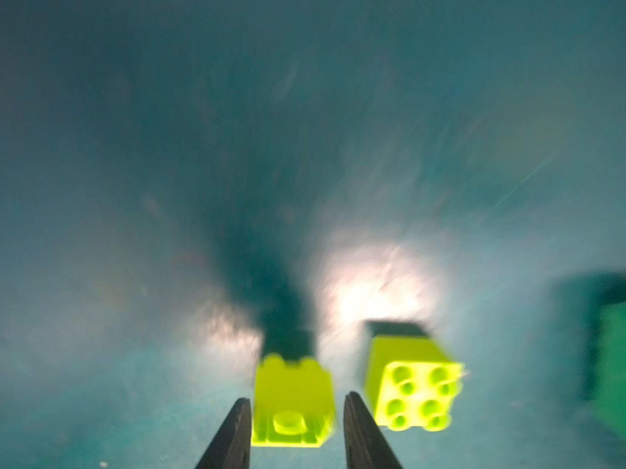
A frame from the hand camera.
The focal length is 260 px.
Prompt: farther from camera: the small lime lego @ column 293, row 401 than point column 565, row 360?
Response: no

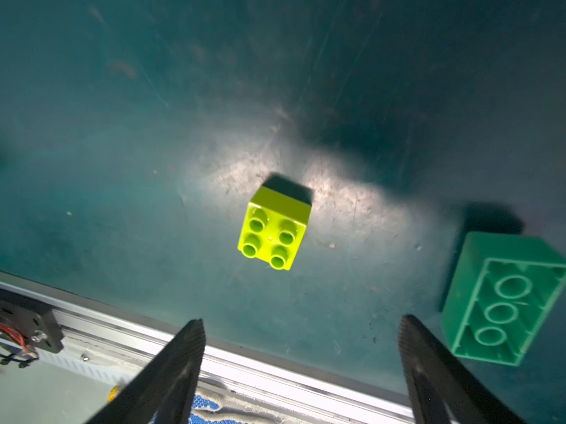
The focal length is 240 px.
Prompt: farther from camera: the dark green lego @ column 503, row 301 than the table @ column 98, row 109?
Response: no

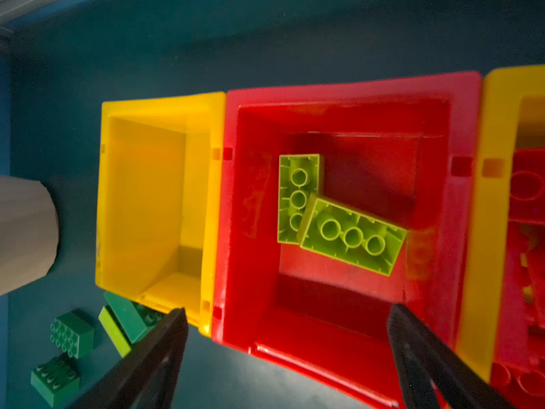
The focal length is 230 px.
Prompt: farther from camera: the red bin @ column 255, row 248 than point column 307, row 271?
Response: no

